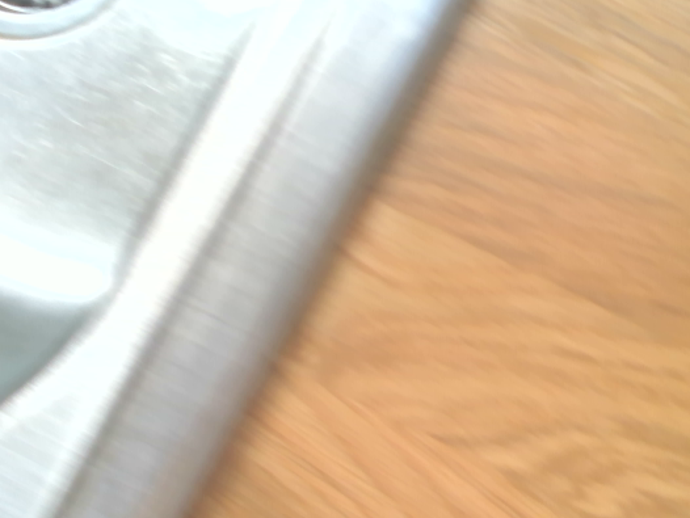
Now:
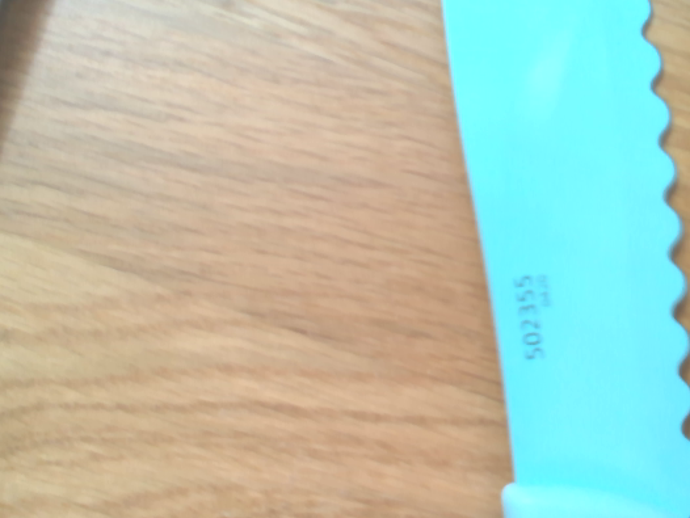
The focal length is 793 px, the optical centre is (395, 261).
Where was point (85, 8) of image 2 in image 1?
[479, 58]
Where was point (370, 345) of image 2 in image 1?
[647, 321]
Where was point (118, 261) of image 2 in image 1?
[479, 240]
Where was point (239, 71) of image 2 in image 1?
[582, 115]
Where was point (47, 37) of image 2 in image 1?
[453, 80]
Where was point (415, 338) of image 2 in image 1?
[680, 321]
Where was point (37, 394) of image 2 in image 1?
[413, 324]
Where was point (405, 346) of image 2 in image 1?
[672, 325]
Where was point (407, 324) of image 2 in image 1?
[676, 310]
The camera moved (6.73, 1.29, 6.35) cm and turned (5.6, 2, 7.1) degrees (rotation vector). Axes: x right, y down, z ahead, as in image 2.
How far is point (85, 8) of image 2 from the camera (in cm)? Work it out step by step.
Match in image 1: (479, 58)
Lens distortion: small
Without the rotation = (479, 58) rotated by (-5.6, -2, -7.1) degrees = (429, 132)
Shift in x = 429 − 85 = 344 px
Pixels from centre = 429 − 395 = 34 px
Depth = (focal length × move right − pixels from centre × move ahead) / shift = (793 × 6.73 − 34 × 6.35) / 344 = (5336.89 − 215.9) / 344 = 5120.99 / 344 = 14.9 cm
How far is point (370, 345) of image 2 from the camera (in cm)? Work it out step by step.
Match in image 1: (647, 321)
Lens distortion: small
Without the rotation = (647, 321) rotated by (-5.6, -2, -7.1) degrees = (630, 368)
Shift in x = 630 − 370 = 260 px
Pixels from centre = 630 − 395 = 235 px
Depth = (focal length × move right − pixels from centre × move ahead) / shift = (793 × 6.73 − 235 × 6.35) / 260 = (5336.89 − 1492.25) / 260 = 3844.64 / 260 = 14.8 cm
